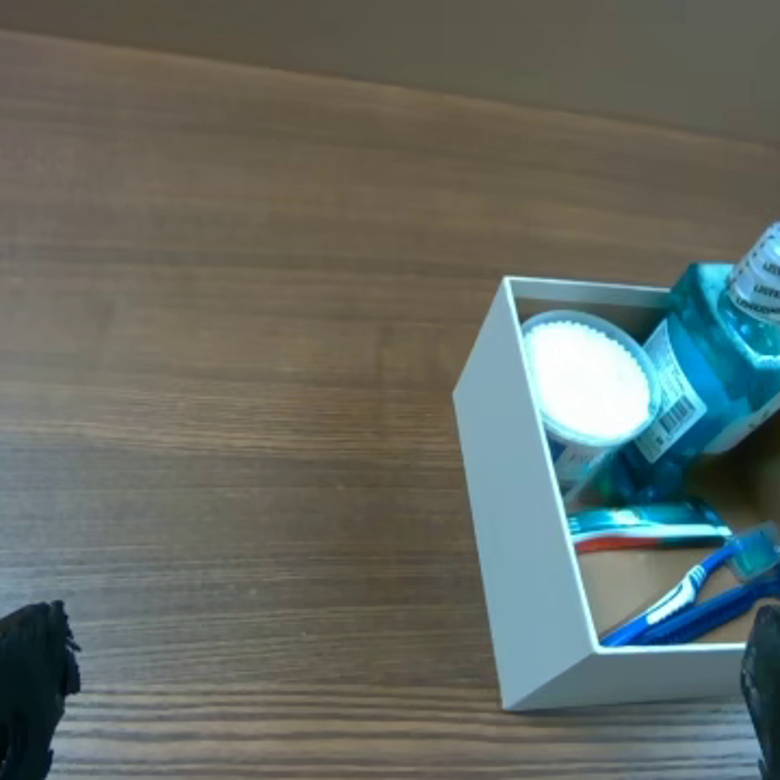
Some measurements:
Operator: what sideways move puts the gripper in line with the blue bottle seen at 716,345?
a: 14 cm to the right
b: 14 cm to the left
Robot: a
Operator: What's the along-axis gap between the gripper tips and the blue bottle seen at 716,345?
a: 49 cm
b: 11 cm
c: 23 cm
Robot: c
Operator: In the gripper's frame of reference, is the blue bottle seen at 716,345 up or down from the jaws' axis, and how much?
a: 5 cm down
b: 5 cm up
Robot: a
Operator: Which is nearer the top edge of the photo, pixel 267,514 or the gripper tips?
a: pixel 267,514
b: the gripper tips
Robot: a
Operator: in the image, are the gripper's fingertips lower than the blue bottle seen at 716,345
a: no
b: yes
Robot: b
